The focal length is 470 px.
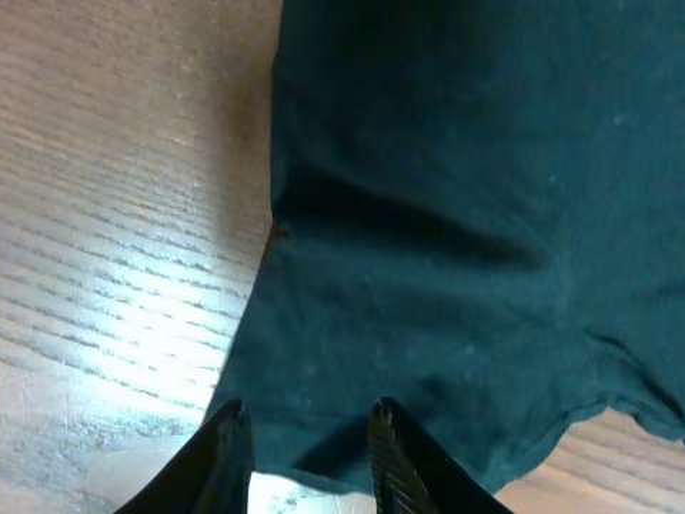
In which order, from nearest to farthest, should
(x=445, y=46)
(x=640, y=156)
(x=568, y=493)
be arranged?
(x=445, y=46)
(x=640, y=156)
(x=568, y=493)

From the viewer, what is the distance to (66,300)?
0.154 m

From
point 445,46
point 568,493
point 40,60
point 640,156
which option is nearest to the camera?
point 40,60

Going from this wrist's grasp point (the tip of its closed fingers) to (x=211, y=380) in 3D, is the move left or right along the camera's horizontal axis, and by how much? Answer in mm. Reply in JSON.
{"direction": "left", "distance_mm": 42}

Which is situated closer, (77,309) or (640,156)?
(77,309)

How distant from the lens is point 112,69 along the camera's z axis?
141 mm

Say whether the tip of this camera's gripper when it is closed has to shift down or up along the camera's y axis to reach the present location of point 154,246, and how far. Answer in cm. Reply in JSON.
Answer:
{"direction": "up", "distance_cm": 3.8}

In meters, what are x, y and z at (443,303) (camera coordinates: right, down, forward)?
(0.038, 0.018, 0.180)

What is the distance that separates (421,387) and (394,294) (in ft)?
0.134

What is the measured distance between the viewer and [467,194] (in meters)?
0.173

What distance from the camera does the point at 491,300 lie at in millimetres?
183

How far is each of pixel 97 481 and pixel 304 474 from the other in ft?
0.263

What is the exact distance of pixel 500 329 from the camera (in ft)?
0.612

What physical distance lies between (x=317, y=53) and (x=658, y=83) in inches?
5.01

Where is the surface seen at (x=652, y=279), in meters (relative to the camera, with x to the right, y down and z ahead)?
(0.126, 0.009, 0.196)

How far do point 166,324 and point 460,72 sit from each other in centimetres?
13.6

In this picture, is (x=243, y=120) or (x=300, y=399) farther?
(x=300, y=399)

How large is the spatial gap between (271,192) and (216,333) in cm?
5.5

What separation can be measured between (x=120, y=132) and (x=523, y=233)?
0.148 metres

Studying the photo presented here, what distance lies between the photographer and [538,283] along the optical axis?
0.608ft

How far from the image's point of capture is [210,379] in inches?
6.70

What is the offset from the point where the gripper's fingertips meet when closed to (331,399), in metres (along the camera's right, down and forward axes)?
(0.003, 0.021, 0.085)

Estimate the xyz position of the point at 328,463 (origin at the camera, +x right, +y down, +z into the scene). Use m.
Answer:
(-0.006, 0.083, 0.185)

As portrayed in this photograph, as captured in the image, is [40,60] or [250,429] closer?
[40,60]

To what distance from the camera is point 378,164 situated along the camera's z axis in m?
0.164

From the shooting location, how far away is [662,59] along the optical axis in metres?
0.176

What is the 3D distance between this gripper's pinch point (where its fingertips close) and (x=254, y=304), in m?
0.078
